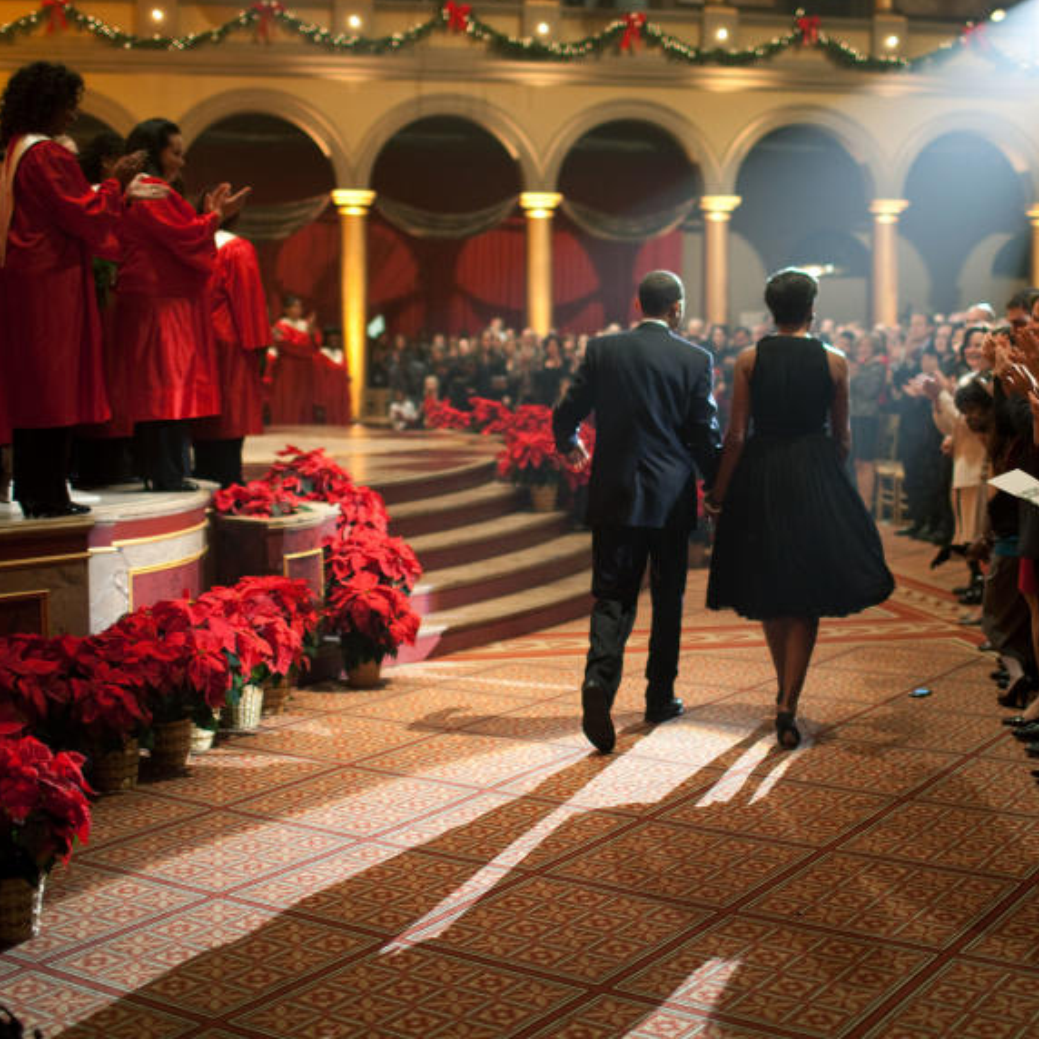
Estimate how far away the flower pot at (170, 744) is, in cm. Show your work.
Edges: (171, 721), (171, 777)
Actual size ≈ 19.8 cm
Size in pixels = 777 - 721 = 56 px
Focal length ≈ 1470 px
Distance = focal length · actual size / size in pixels = 1470 · 19.8 / 56 = 519.8 cm
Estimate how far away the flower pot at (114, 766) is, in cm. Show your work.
Edges: (122, 740), (121, 791)
Actual size ≈ 17.2 cm
Size in pixels = √((122 - 121)² + (791 - 740)²) = 51 px
Distance = focal length · actual size / size in pixels = 1470 · 17.2 / 51 = 495.8 cm
